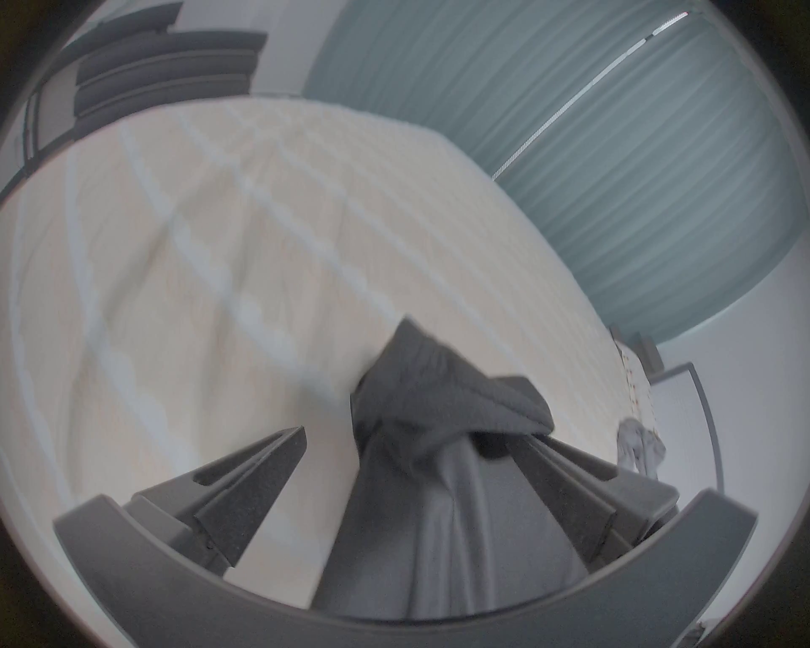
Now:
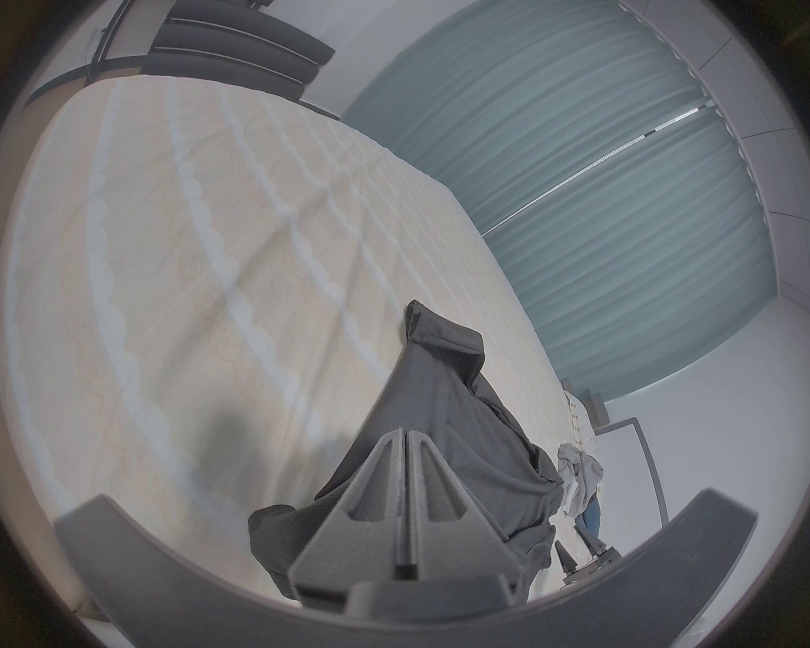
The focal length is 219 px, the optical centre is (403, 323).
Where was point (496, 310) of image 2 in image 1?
[528, 280]
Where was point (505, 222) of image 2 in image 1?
[516, 157]
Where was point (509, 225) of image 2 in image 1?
[522, 158]
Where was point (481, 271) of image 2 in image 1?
[499, 227]
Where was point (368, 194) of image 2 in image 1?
[278, 179]
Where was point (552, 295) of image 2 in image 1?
[587, 233]
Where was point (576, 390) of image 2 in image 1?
[625, 335]
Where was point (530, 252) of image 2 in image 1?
[554, 187]
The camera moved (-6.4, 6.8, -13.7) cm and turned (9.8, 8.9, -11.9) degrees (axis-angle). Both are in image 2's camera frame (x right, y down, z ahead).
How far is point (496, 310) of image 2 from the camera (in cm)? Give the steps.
In image 1: (528, 280)
Lens distortion: too large to triangulate
Depth by eye ≈ 57.8 cm
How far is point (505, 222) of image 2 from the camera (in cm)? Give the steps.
In image 1: (516, 157)
Lens distortion: too large to triangulate
Depth by eye ≈ 130.5 cm
